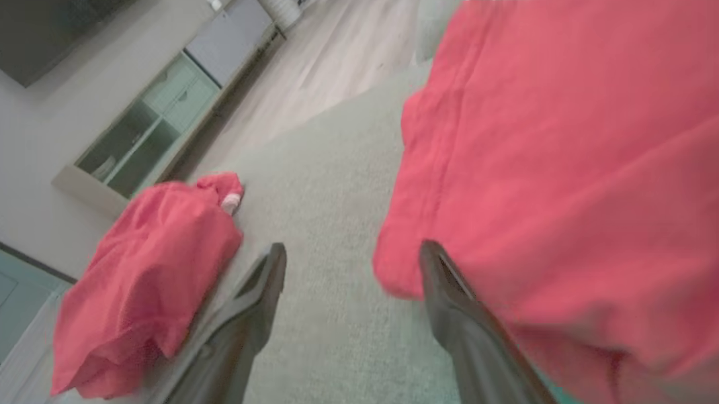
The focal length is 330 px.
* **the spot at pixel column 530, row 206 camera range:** 3.8 in.
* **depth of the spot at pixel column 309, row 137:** 13.7 in.
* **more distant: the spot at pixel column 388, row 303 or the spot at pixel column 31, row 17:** The spot at pixel column 31, row 17.
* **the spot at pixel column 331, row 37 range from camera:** 81.0 in.
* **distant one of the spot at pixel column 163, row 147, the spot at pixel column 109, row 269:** The spot at pixel column 163, row 147.
